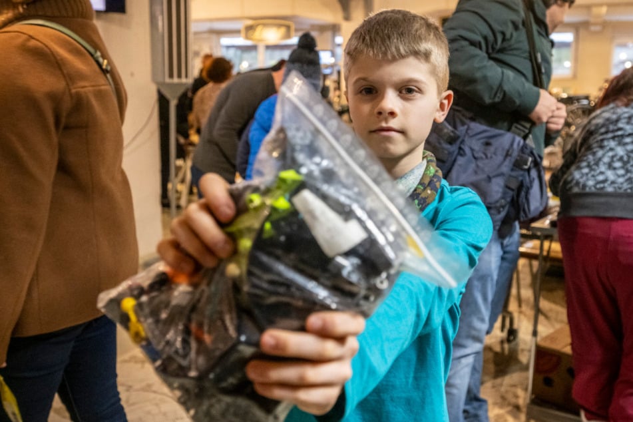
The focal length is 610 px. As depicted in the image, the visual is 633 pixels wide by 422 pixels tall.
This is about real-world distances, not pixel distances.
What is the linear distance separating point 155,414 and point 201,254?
81.0 inches

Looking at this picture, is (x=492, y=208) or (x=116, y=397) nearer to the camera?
(x=116, y=397)

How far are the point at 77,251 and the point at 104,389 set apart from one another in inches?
15.1

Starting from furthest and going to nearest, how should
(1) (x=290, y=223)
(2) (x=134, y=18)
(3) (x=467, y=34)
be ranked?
(2) (x=134, y=18) → (3) (x=467, y=34) → (1) (x=290, y=223)

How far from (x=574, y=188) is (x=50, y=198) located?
1557mm

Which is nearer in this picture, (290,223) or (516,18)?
(290,223)

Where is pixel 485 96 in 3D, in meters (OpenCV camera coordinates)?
(0.50, -0.34, 1.80)

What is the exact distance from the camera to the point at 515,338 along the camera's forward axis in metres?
3.22

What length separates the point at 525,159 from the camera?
1.80m

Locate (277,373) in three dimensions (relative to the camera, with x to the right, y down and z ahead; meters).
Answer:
(-0.03, 0.12, 0.46)

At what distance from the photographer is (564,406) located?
2404mm

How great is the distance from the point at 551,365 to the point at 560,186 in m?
0.81

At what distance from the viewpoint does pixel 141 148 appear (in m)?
3.66

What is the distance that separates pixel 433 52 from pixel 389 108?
5.0 inches

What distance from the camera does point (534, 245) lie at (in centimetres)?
369

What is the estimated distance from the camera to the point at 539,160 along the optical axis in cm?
187

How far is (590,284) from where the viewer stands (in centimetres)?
196

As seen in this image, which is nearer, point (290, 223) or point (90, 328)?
point (290, 223)

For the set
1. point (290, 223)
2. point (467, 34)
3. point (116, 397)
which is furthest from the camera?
point (467, 34)

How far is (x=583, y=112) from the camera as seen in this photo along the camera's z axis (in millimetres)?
2645

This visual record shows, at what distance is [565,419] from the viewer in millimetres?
2346

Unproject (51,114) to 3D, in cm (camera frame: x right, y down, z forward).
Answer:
(-51, -19, 117)

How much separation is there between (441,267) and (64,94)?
959 millimetres
